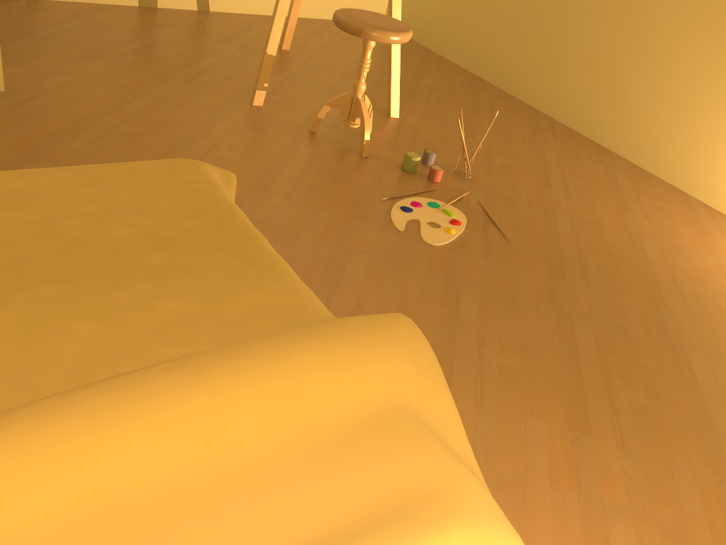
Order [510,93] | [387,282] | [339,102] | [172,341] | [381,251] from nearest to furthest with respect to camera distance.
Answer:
[172,341], [387,282], [381,251], [339,102], [510,93]

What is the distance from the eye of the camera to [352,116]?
290 cm

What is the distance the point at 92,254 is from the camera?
115 centimetres

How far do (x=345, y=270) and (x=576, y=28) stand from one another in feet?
8.53

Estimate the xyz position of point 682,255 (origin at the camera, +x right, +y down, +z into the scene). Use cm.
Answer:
(138, -7, 272)

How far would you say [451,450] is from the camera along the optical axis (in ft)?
3.25

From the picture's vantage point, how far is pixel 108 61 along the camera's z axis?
3.14 m

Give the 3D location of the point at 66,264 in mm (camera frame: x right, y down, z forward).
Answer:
(-525, -14, 1115)

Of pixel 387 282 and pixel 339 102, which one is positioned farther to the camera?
pixel 339 102

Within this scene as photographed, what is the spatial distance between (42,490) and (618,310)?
6.49ft

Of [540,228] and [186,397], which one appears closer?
[186,397]

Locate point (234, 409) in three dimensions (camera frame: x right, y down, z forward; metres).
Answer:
(-0.18, 0.19, 0.88)

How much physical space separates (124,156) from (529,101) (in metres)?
2.74

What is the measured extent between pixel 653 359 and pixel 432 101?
221cm

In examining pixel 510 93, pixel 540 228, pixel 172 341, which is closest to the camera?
pixel 172 341

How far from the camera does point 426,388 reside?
1.08m

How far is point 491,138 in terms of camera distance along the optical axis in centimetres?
343

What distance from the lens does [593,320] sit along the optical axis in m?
2.14

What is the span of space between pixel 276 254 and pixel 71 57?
93.7 inches

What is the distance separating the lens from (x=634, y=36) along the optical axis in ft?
11.4

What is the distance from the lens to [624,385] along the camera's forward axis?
1882mm

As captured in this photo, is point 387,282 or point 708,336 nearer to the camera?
point 387,282

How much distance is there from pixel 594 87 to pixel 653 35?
1.40ft
